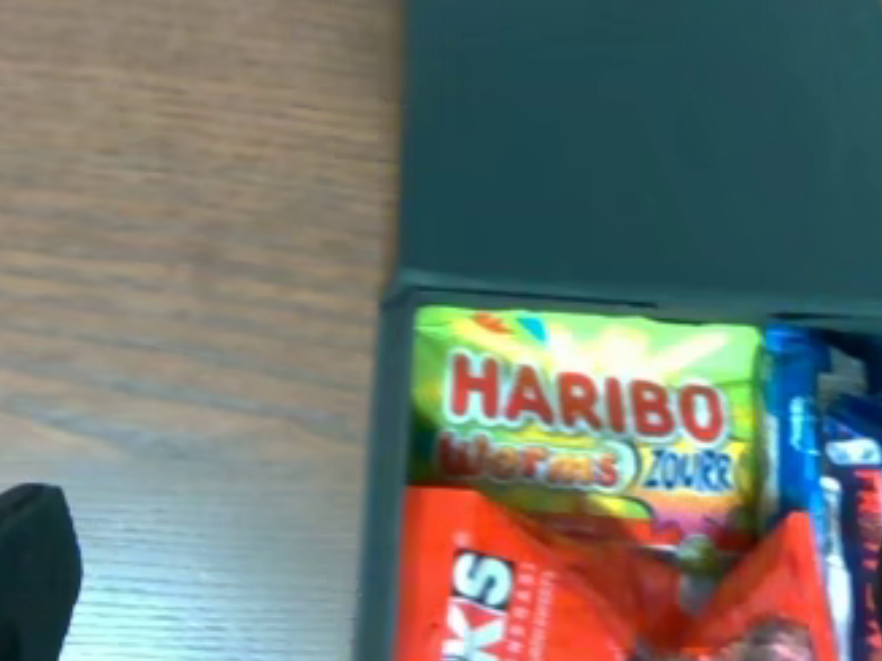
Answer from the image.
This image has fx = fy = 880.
My fingers vs the Eclipse box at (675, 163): how far apart, left to right? -> Approximately 69 mm right.
Is the Eclipse box still farther away than 100 mm along the line the tool tip is pointing? Yes or no? -> Yes
